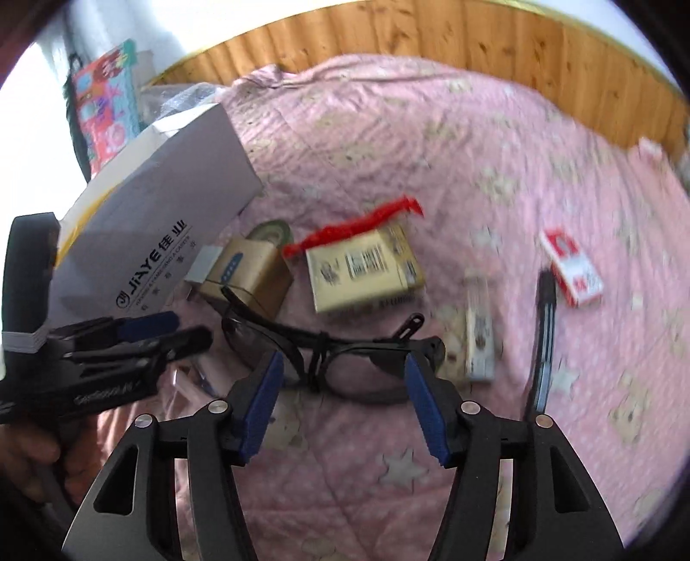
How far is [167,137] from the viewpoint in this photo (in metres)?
0.29

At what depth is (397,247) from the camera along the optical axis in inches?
7.13

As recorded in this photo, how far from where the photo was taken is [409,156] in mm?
275

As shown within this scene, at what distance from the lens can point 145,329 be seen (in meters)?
0.17

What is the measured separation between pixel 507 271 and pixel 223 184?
278mm

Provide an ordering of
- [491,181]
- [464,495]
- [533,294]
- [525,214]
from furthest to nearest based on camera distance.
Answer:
[491,181] → [525,214] → [533,294] → [464,495]

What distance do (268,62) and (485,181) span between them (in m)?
0.66

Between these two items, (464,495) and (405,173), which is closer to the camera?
(464,495)

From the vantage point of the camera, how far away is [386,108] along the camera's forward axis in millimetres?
358

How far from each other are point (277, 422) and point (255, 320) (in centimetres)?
7.2

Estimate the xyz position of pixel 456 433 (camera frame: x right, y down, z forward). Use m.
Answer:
(0.035, 0.044, 0.066)

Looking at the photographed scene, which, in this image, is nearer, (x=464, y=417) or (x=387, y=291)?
(x=464, y=417)

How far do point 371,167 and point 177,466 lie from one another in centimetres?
34.6

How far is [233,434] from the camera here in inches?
2.59

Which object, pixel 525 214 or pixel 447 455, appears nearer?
pixel 447 455

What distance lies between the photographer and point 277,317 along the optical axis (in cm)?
19.9

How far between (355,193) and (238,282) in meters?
0.15

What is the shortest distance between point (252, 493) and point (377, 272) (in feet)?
0.56

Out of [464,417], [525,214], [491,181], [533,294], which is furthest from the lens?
[491,181]

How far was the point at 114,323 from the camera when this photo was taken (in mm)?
152

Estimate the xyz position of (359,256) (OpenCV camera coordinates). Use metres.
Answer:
(0.013, -0.020, 0.183)

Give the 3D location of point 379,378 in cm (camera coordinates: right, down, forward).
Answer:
(2.4, 5.8, 15.8)

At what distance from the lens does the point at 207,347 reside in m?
0.17
